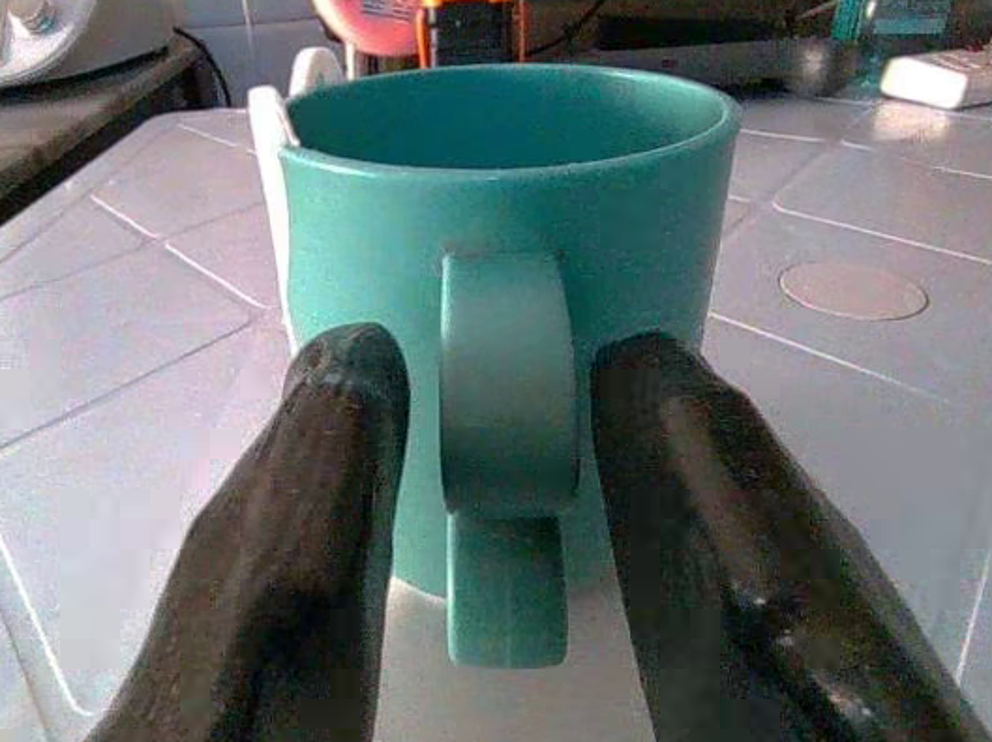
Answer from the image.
- If the screen darkens row by row starting at the top, which of the handle or the teal mug goes dark first?
- the teal mug
- Reading the picture downward from its upper edge, which comes last, the handle or the teal mug?
- the handle
